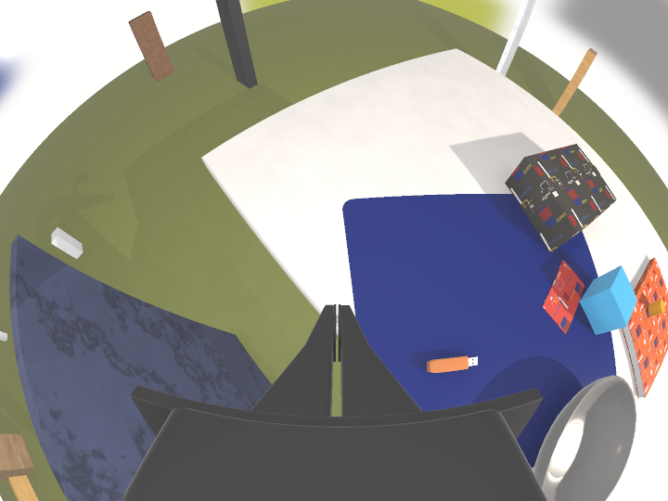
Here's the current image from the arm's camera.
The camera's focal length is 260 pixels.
fingertip-to-block near (609, 301) distance: 332 mm.
the card near (564, 297) lateral offset from the gripper axis: Right 287 mm.
the plug near (451, 364) horizontal side vs hand: Right.
the box near (559, 193) position wrt fingertips: Right 272 mm, up 73 mm, forward 124 mm.
the surface at (405, 178) lateral offset from the gripper axis: Right 83 mm.
Up/down (gripper camera) from the gripper's centerline to the plug near (451, 364): Down.
shift to point the gripper at the surface at (288, 245): Left 51 mm, up 1 mm.
hand-cam up/down offset from the gripper's centerline to the surface at (405, 178): Up 70 mm.
